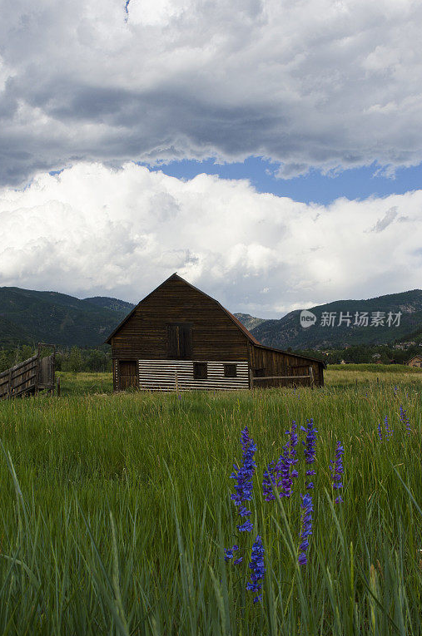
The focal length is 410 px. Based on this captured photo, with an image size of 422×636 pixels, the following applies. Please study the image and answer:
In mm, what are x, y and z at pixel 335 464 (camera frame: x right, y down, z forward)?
(694, 823, 2294)

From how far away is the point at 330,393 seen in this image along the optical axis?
387 inches

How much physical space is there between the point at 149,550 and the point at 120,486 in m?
0.93

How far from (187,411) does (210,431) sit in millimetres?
2455

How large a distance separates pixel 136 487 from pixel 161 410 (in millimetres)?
4907

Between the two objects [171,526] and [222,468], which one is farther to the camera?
[222,468]

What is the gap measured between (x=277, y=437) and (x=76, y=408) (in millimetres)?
4473

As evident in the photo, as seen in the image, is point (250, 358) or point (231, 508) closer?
point (231, 508)

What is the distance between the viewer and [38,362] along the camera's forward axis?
2303 centimetres

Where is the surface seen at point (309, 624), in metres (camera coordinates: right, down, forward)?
(0.34, 1.08, 1.43)

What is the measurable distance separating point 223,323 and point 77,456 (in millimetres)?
27925

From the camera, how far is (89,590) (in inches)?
59.9

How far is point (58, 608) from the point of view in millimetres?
1317

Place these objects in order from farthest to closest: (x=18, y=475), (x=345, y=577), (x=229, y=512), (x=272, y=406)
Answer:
(x=272, y=406) → (x=18, y=475) → (x=229, y=512) → (x=345, y=577)

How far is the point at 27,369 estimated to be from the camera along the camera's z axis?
73.0ft

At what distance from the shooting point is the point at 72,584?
1.63 meters

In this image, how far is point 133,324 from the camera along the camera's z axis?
112 feet

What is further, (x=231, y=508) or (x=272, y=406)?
(x=272, y=406)

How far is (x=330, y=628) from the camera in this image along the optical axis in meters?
1.42

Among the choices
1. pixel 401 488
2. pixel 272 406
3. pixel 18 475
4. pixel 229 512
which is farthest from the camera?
pixel 272 406

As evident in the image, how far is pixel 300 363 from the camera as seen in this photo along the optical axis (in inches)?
1405

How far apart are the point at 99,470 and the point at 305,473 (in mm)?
2513

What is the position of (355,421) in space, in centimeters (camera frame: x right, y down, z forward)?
(180, 130, 510)
